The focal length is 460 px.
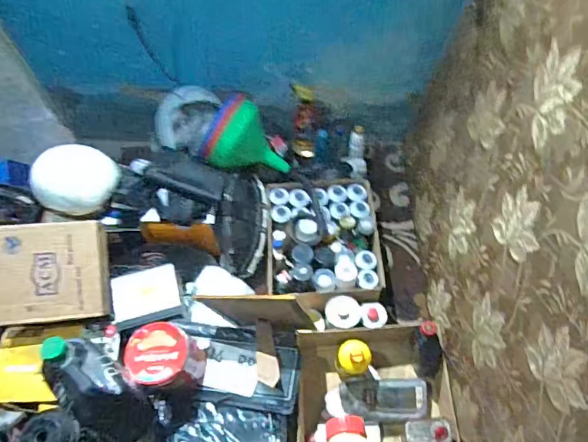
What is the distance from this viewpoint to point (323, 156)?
1711 mm

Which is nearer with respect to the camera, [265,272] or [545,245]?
[545,245]

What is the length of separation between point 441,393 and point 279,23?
4.241ft

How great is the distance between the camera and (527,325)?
89.1 cm

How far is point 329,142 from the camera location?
1.69m

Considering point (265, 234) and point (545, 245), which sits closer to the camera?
point (545, 245)

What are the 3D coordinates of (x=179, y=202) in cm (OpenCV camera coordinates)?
(-33.7, -5.2, 141.1)

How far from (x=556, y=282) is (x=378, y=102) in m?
0.94

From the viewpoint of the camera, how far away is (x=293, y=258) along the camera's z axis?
1415 millimetres

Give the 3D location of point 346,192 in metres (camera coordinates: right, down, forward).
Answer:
(0.176, -0.095, 1.541)

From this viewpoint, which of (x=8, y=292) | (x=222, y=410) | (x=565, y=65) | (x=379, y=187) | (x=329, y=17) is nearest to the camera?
(x=565, y=65)

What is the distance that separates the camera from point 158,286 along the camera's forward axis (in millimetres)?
1367

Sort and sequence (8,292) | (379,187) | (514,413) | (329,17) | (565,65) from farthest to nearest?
(379,187), (329,17), (8,292), (514,413), (565,65)

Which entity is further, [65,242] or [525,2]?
[65,242]

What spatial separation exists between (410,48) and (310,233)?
2.081 feet

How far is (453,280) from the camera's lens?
1.21 m

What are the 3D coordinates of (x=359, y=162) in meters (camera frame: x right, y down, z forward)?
(0.232, -0.202, 1.632)

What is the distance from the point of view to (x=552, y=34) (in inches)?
32.76

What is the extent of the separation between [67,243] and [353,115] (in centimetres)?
98.2

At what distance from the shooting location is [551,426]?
794 millimetres

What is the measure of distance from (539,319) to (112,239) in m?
1.17

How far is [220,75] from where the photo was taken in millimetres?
1718

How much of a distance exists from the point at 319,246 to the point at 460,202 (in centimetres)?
43.4
